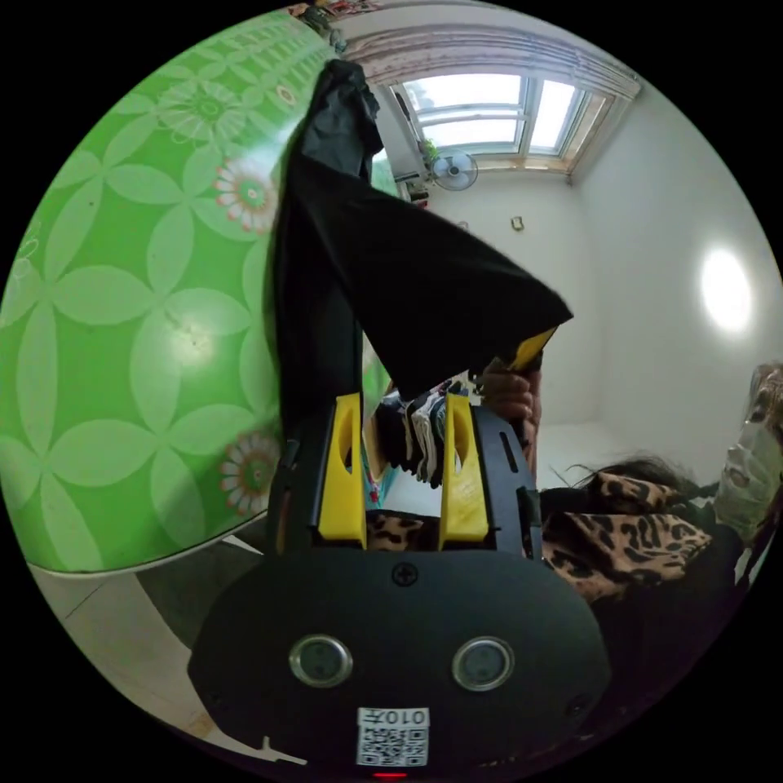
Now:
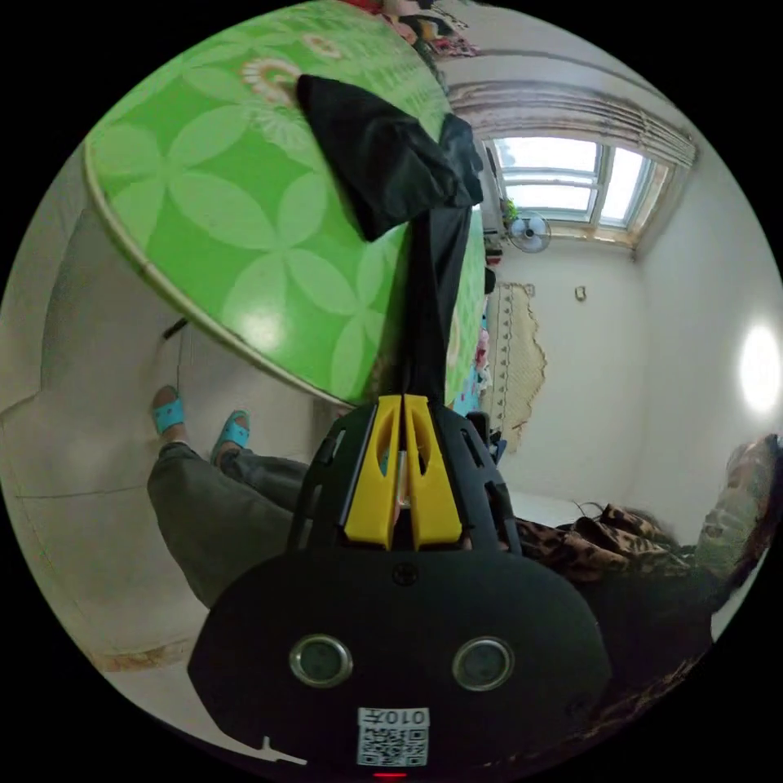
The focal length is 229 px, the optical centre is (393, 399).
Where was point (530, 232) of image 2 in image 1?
[455, 170]
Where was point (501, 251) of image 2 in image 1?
[427, 193]
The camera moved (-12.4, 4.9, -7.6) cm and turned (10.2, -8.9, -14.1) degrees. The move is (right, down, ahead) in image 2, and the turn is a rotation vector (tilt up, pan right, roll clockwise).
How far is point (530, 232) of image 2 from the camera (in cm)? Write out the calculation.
In image 1: (455, 170)
Lens distortion: too large to triangulate
Estimated depth ≈ 207.4 cm
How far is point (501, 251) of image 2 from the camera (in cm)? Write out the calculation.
In image 1: (427, 193)
Lens distortion: too large to triangulate
Estimated depth ≈ 288.3 cm
